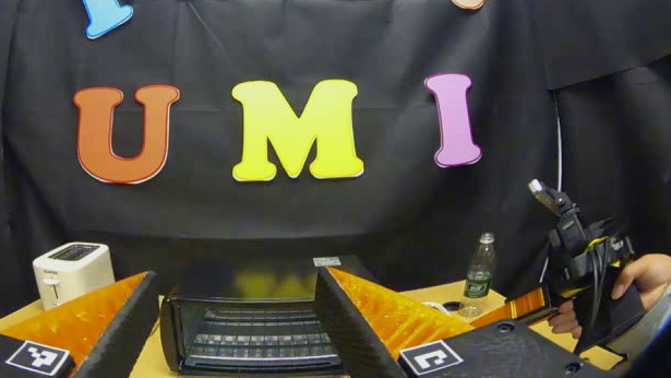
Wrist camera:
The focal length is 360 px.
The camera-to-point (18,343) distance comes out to 5.7 cm.
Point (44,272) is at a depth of 49.3 cm.
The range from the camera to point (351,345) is 11.4 cm.
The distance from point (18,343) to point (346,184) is 84.3 cm.
